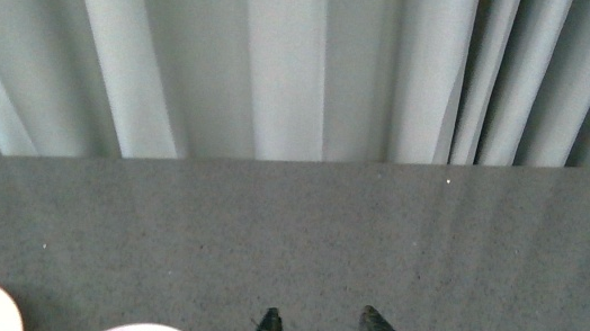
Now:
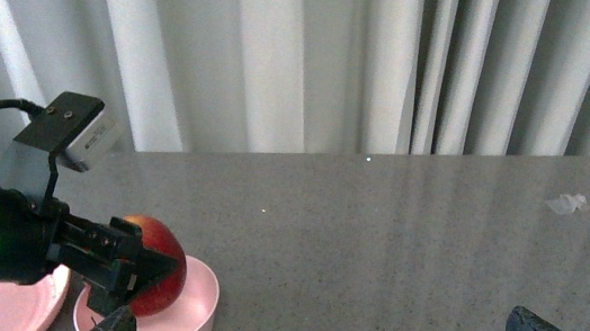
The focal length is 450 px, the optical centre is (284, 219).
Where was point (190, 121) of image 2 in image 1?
[187, 123]
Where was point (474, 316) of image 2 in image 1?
out of view
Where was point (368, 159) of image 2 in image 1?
[400, 170]
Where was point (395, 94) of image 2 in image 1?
[437, 96]
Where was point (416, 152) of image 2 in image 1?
[456, 164]
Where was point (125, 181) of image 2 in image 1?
[107, 200]
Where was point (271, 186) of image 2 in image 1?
[284, 208]
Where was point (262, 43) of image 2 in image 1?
[275, 31]
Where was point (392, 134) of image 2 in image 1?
[429, 144]
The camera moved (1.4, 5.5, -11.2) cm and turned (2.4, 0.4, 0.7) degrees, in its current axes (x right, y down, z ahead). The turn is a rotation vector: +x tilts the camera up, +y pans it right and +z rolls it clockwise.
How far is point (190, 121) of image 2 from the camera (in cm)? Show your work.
Same point in image 1: (187, 123)
Lens distortion: small
Corrected for the turn = (187, 123) rotated by (-2.4, -0.4, -0.7) degrees = (183, 144)
Shift in y = 144 - 121 = 23 px
Pixels from centre = 144 - 219 = -75 px
Depth = (focal length * move down - pixels from centre * move ahead) / shift = (450 * 5.5 - (-75) * (-11.2)) / 23 = (2475 - 840) / 23 = 1635 / 23 = 71.1 cm
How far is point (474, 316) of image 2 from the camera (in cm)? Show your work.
Same point in image 1: out of view, so can't triangulate
Estimated depth: about 41.4 cm
